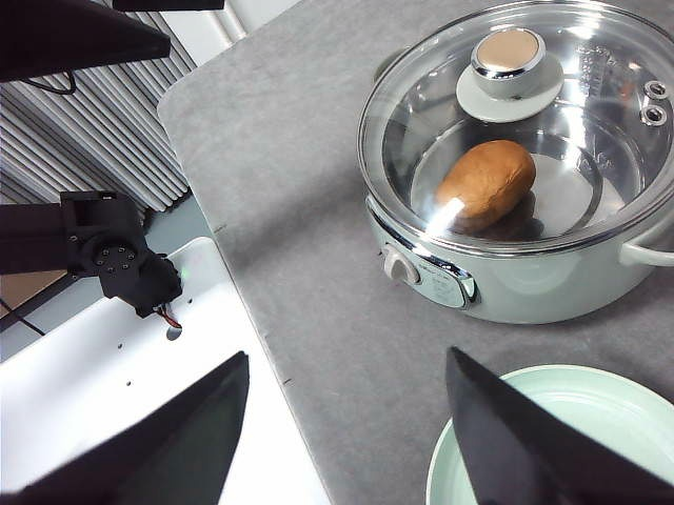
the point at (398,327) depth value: 17.7 inches
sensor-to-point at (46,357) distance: 22.4 inches
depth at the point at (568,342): 15.6 inches
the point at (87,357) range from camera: 21.6 inches
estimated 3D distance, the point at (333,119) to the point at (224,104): 7.5 inches
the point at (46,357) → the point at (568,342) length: 22.4 inches
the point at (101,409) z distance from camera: 20.0 inches
